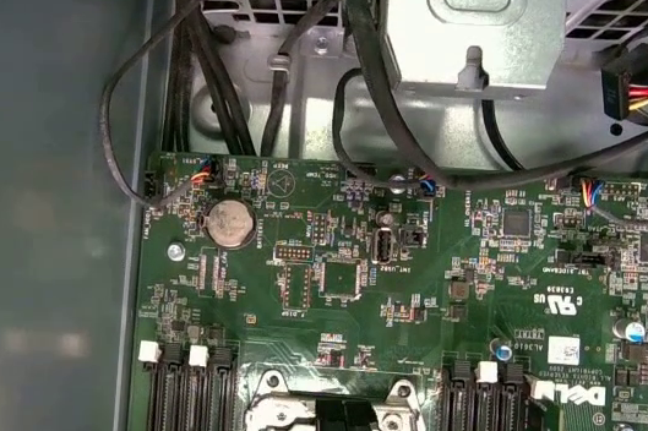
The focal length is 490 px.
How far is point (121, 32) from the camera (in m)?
0.19
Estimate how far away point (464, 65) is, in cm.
13.0
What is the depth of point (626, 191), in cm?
20.6
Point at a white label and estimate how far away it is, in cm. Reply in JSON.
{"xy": [561, 347], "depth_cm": 20.4}
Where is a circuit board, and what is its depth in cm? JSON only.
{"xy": [521, 318], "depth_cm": 20.6}
